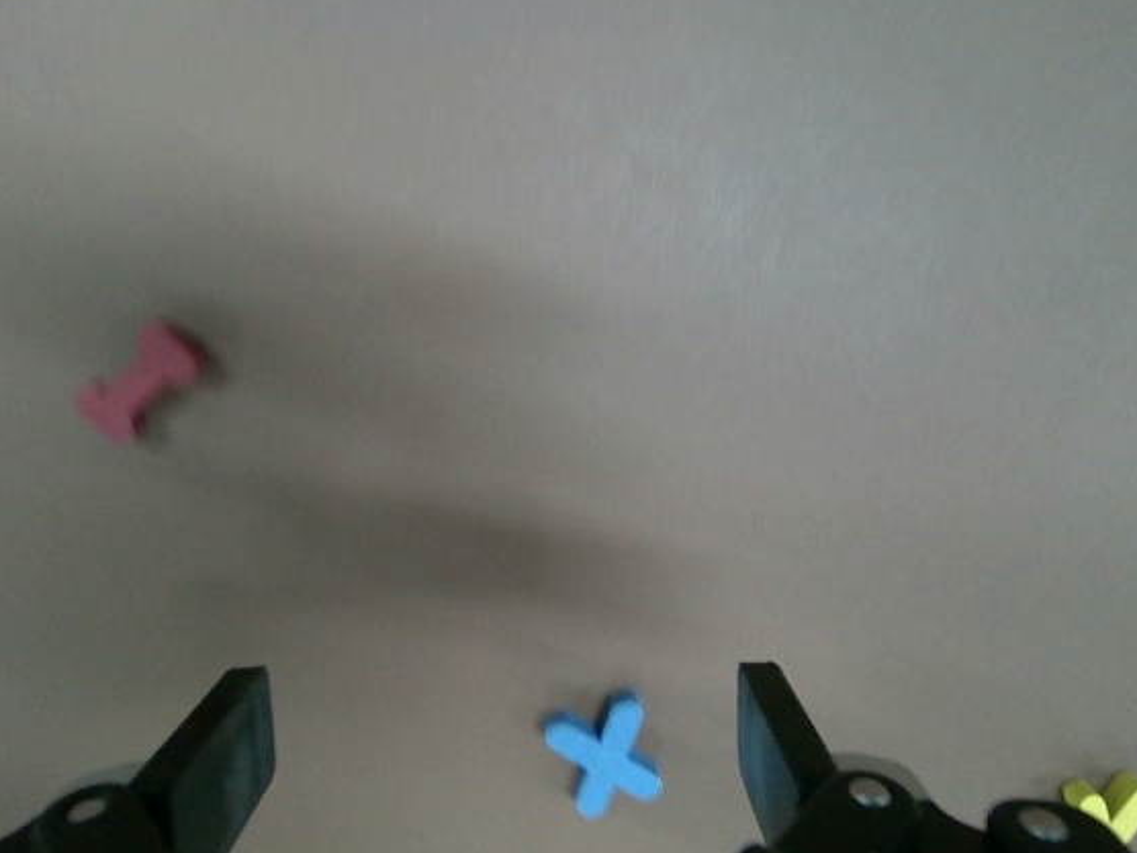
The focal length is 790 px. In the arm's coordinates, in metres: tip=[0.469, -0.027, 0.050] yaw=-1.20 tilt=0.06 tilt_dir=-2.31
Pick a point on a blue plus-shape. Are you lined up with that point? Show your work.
Blue plus-shape: at (606, 757)
Spot straight below the gripper: (512, 578)
Gap right in the picture ≈ 0.025 m
Gap up in the picture ≈ -0.052 m
Picture right, in the arm's axes = (cos(yaw), sin(yaw)) = (cos(-1.20), sin(-1.20)) = (0.362, -0.932)
Picture up, in the arm's axes = (-sin(yaw), cos(yaw)) = (0.932, 0.362)
Move = gap right × picture right + gap up × picture up = 0.025 × (0.362, -0.932) + (-0.052) × (0.932, 0.362) = (-0.039, -0.042) m
Goal = tip + move = (0.469, -0.027) + (-0.039, -0.042) = (0.430, -0.069) m
Distance to move = √((-0.039)² + (-0.042)²) = 0.057 m
Lined up (within 0.02 m)? 0.057 ≥ 0.02, so no
